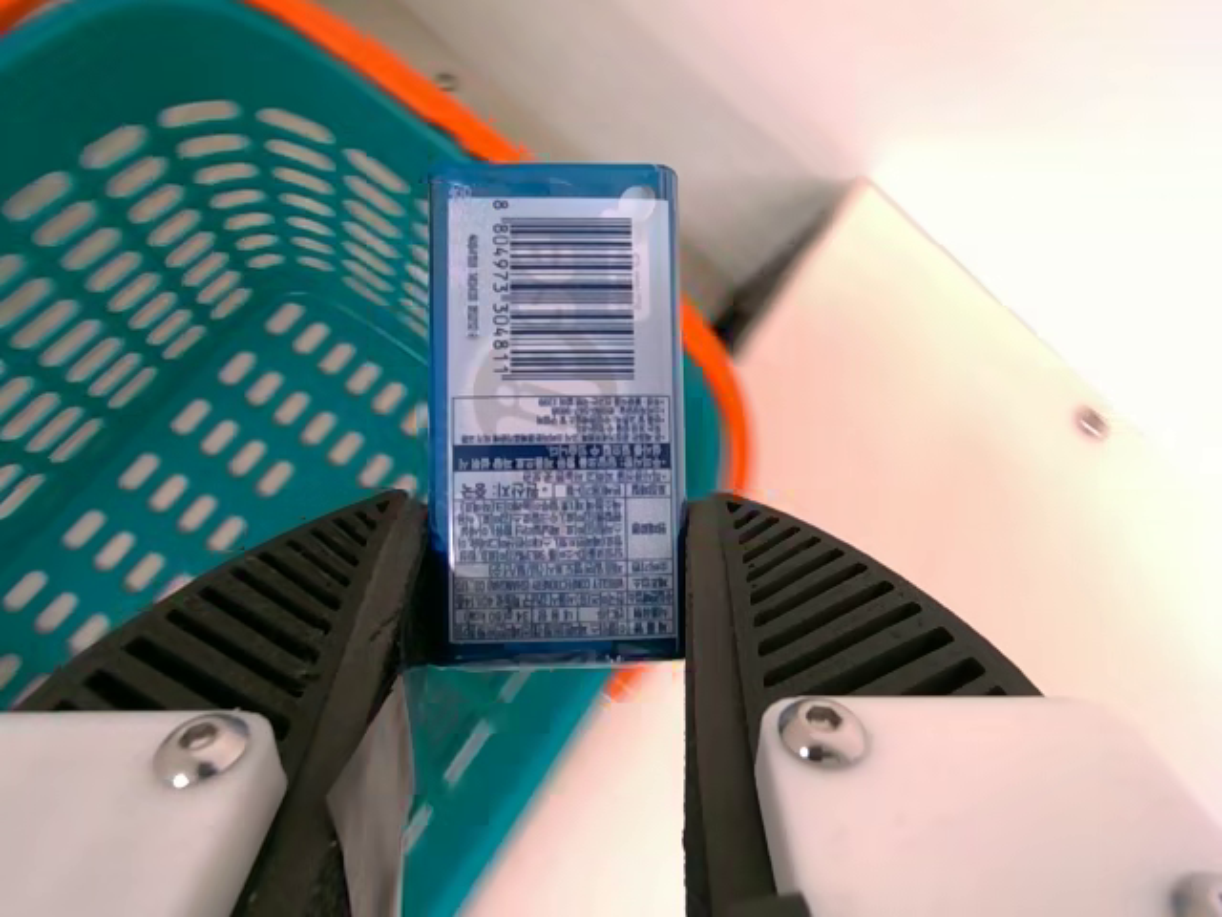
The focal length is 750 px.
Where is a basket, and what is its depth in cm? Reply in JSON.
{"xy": [214, 161], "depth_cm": 29.1}
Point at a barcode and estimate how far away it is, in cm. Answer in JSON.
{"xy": [569, 266], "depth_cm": 11.7}
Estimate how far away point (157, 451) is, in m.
0.382
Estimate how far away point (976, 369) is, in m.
0.362
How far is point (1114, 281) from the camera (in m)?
0.331
